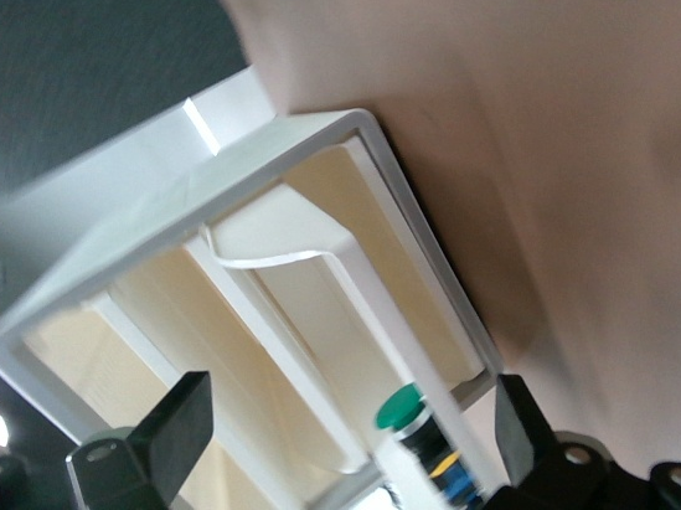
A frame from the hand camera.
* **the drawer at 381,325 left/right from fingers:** Right by 0.009 m.
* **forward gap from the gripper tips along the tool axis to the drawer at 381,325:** 0.080 m.
